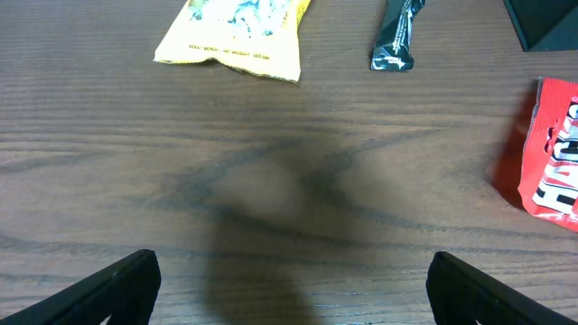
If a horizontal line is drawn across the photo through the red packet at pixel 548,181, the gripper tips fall below it.
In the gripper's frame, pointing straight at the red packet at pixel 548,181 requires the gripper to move down.
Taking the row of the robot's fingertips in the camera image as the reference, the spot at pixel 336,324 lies below it.
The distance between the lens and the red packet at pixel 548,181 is 18.5 centimeters.
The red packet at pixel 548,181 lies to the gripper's right.
